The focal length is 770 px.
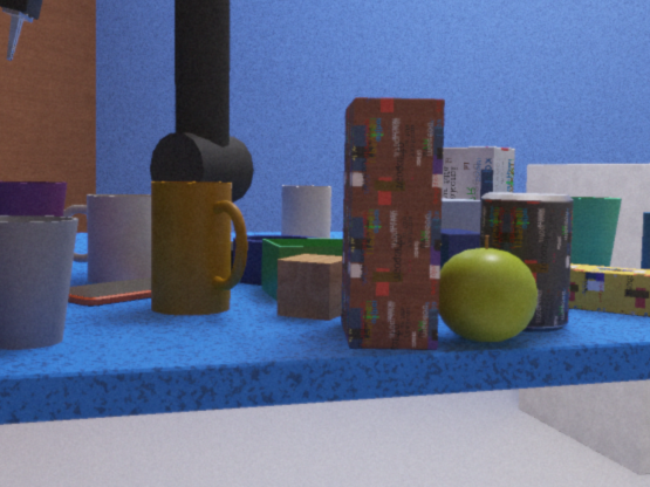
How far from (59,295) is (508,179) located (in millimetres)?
682

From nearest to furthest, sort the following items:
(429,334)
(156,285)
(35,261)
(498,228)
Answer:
1. (35,261)
2. (429,334)
3. (498,228)
4. (156,285)

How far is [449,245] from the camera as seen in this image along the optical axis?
2.549ft

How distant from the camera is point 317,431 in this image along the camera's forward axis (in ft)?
9.52

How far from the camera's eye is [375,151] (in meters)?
0.54

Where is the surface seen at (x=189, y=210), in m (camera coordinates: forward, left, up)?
(0.658, 0.116, 0.029)

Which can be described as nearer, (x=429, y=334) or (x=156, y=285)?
(x=429, y=334)

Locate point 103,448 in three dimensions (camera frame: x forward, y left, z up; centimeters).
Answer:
(266.1, 76.2, -70.7)

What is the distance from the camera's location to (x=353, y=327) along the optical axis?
553mm

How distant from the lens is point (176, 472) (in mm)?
2476

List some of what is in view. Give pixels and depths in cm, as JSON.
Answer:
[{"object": "mug", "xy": [116, 237], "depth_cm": 83.3}, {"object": "box", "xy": [392, 223], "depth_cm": 54.8}]

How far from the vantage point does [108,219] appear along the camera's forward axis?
0.83m

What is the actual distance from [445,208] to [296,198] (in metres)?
0.25

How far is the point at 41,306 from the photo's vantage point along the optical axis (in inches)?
20.83

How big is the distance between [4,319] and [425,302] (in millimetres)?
292

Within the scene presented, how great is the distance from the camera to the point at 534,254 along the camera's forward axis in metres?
0.62

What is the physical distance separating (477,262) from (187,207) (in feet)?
0.82

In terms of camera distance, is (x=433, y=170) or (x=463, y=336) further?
(x=463, y=336)
